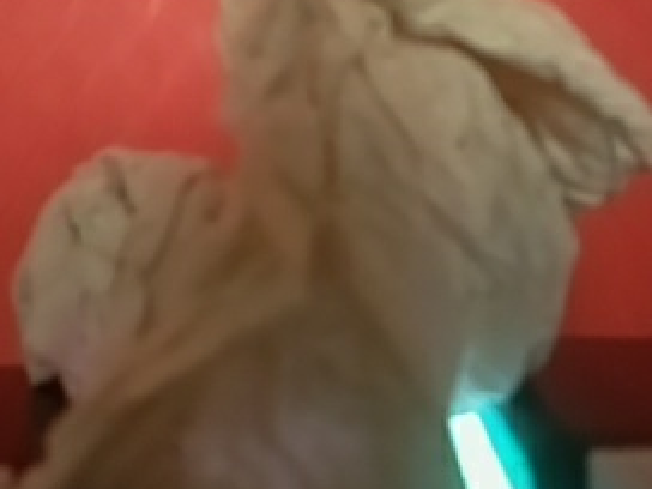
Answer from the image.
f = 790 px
**Please estimate how far point x=619, y=257 lies from point x=61, y=41. Measure in centimeters. Just the number.**
10.1

**Checking: how far is point x=82, y=128 from my camera right now in centimeters? Just the number.**
12.8

**is the camera less than 7 centimeters away from point x=61, y=41
Answer yes or no.**
No.

**If I'm looking through this camera, how far away is point x=619, y=257 in centimeters? Just the number.**
14.0

**For this image, determine the depth of point x=104, y=113. Measure in centimeters. Just the number.**
12.7

**How far is point x=104, y=113 away from point x=82, y=128 in centimeters? Just the number.**
0.4

